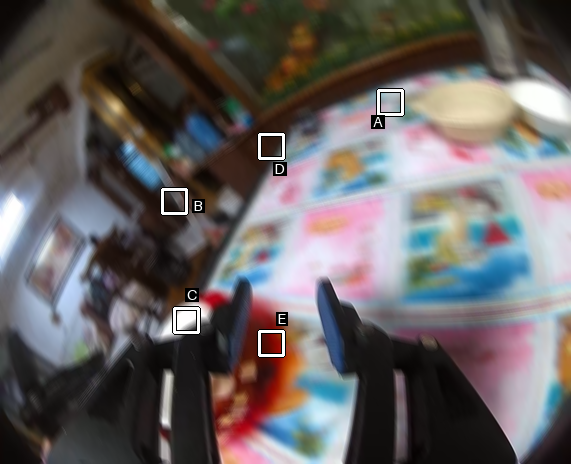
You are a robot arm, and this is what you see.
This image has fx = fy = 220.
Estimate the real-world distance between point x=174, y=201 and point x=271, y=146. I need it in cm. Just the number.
292.0
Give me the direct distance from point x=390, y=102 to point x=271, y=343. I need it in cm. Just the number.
47.7
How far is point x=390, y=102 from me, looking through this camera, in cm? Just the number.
36.0
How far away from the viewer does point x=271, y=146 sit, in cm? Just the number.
144.0
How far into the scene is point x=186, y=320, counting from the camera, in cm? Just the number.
20.9
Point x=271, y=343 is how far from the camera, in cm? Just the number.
20.4
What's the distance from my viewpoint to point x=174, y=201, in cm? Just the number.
365.5
